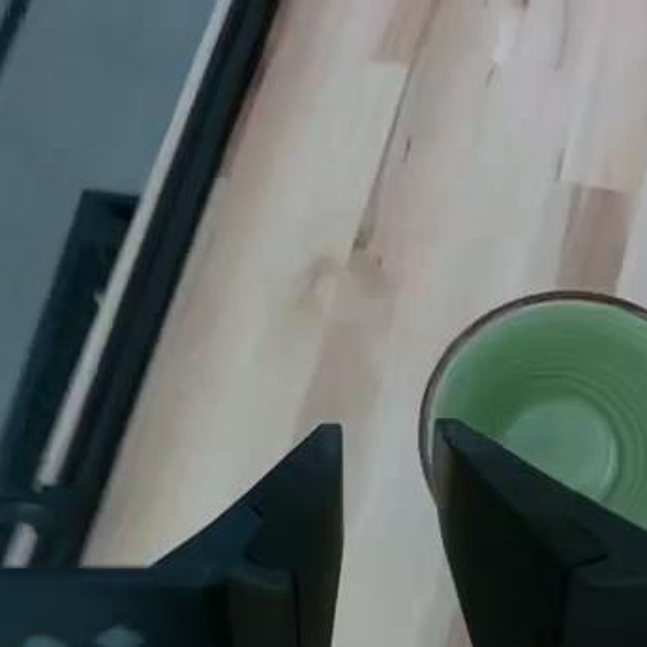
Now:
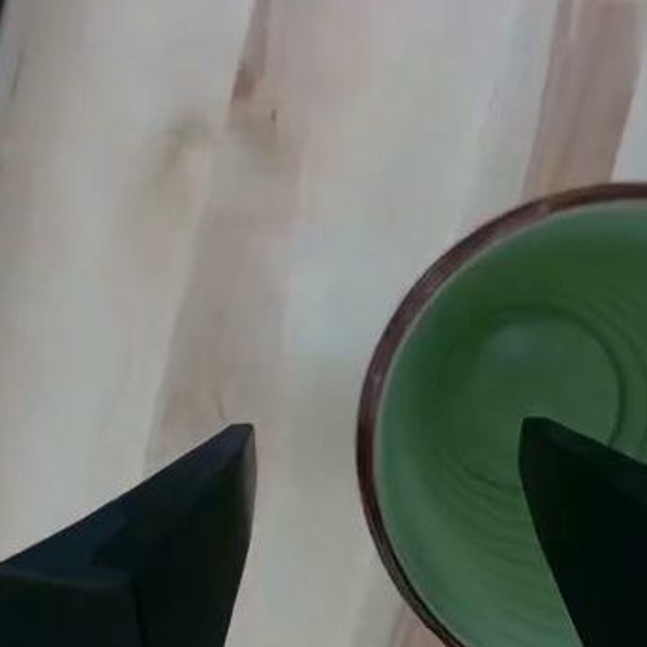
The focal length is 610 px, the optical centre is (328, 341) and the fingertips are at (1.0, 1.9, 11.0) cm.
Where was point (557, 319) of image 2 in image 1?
[573, 396]
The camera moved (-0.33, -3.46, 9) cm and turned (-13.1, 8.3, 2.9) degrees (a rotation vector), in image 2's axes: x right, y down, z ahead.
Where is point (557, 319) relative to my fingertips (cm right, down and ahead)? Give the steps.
Same point in image 1: (573, 396)
Lens distortion: small
Without the rotation = (573, 396) rotated by (13.1, -8.3, -2.9) degrees = (475, 246)
Parallax in x = 475 − 557 = -82 px
Pixels from centre = 475 − 328 = 147 px
Depth = (focal length × move right − pixels from centre × move ahead) ÷ parallax = (610 × (-0.33) − 147 × 9) ÷ (-82) = (-201.3 − 1323) ÷ (-82) = -1524.3 ÷ (-82) = 18.6 cm
Right of the camera = (x − centre x) × depth ÷ focal length = (557 − 328) × 18.6 ÷ 610 = 7.0 cm
Down from the camera = (y − centre y) × depth ÷ focal length = (319 − 341) × 18.6 ÷ 610 = -0.7 cm
From the fingertips = (right, down, depth) − fingertips = (7.0, -0.7, 18.6) − (1.0, 1.9, 11.0) = (6.0, -2.6, 7.6) cm
Between the fingers? no
